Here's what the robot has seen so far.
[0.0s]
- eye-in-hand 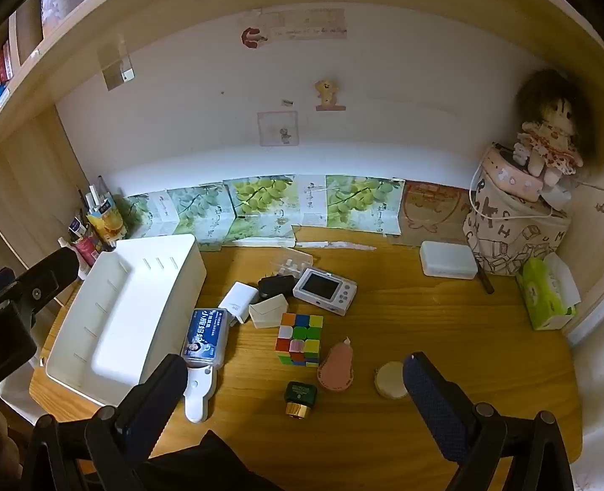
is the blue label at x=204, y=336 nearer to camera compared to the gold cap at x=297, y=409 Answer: no
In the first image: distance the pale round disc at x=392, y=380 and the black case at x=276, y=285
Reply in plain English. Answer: The straight-line distance between the pale round disc at x=392, y=380 and the black case at x=276, y=285 is 22.8 cm.
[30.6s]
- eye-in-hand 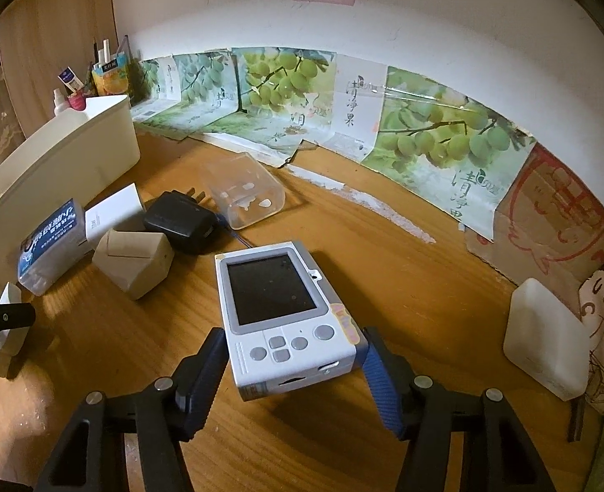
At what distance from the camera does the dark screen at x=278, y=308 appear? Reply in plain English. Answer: Seen from the camera, the dark screen at x=278, y=308 lies at a depth of 11.0 cm.
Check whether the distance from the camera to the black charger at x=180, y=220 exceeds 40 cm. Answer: no
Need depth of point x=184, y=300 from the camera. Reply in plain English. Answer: In this image, the depth of point x=184, y=300 is roughly 15.3 cm.
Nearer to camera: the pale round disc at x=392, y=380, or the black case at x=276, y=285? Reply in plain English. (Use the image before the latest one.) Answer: In the comparison between the pale round disc at x=392, y=380 and the black case at x=276, y=285, the closer to the camera is the pale round disc.
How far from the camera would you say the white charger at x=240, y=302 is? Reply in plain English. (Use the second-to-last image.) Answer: The white charger at x=240, y=302 appears at a camera distance of 38.5 cm.
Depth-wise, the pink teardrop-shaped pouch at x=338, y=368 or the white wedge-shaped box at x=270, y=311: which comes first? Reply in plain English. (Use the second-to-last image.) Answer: Between the pink teardrop-shaped pouch at x=338, y=368 and the white wedge-shaped box at x=270, y=311, the one more in the foreground is the pink teardrop-shaped pouch.
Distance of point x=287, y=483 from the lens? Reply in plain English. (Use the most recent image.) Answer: Looking through the camera, point x=287, y=483 is about 8.9 cm away.
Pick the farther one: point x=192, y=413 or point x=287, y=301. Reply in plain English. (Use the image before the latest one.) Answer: Looking at point x=192, y=413 and point x=287, y=301, the one further back is point x=287, y=301.
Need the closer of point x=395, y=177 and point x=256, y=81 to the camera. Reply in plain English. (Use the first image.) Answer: For point x=395, y=177 versus point x=256, y=81, closer to the camera is point x=256, y=81.
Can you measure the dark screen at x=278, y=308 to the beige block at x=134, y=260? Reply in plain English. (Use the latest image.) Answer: The vector from the dark screen at x=278, y=308 to the beige block at x=134, y=260 has a length of 10.6 cm.
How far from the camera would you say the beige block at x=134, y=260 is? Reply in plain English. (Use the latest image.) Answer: The estimated depth of the beige block at x=134, y=260 from the camera is 14.3 cm.
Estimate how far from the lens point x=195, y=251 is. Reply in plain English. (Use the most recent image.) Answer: Point x=195, y=251 is at a depth of 16.9 cm.
